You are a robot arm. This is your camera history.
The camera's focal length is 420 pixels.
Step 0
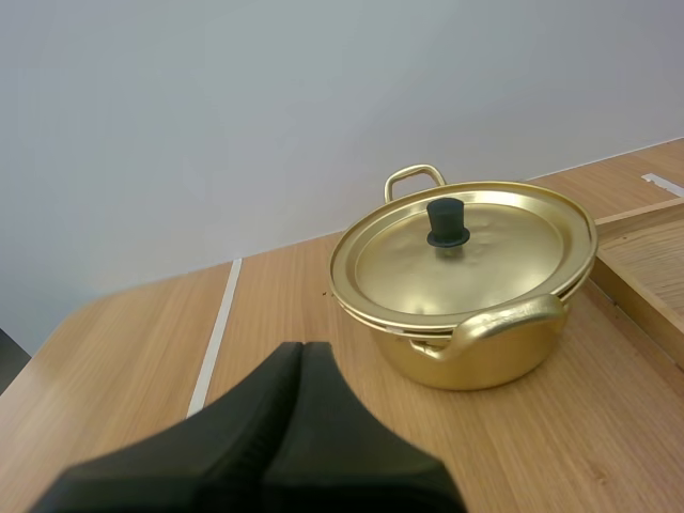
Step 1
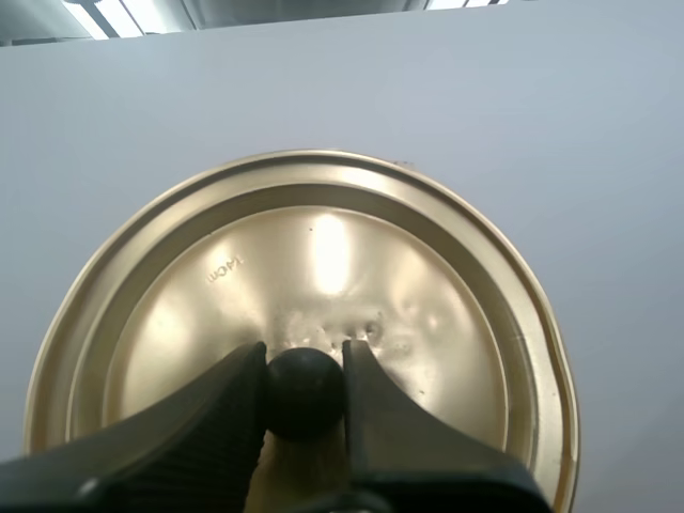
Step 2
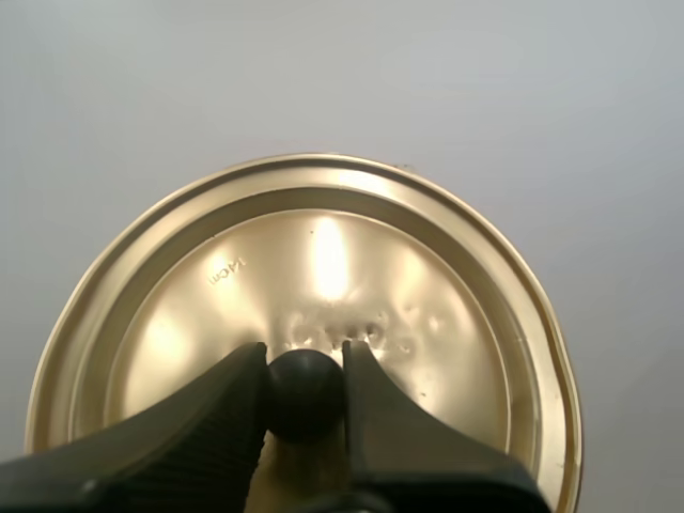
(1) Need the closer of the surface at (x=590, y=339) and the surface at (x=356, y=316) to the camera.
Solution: The surface at (x=356, y=316) sits closer.
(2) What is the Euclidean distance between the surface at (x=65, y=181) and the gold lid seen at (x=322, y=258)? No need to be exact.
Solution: Around 34 cm, point to point.
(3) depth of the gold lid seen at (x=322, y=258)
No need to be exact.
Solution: It's 15 cm away.
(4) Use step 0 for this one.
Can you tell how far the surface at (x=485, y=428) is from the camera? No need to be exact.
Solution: 24 cm, roughly.
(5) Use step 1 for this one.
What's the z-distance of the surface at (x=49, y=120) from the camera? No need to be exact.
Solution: 40 cm or so.
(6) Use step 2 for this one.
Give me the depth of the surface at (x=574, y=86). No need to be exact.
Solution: 42 cm, roughly.
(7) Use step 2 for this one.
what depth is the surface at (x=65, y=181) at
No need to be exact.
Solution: Approximately 37 cm.
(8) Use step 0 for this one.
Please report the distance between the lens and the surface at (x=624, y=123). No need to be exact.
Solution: That's 45 cm.
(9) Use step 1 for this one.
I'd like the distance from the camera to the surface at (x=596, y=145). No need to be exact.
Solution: About 44 cm from the camera.
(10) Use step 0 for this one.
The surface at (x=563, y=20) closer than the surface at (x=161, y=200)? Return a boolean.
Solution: true
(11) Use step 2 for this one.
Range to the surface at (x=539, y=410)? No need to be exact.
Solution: It's about 13 cm away.
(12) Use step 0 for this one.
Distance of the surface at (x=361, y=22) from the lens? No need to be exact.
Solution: Depth: 37 cm.
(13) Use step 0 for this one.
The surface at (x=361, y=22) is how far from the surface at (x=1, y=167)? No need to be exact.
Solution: My estimate is 39 cm.
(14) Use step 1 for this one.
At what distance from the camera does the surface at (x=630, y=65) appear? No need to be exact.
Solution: Roughly 46 cm from the viewpoint.
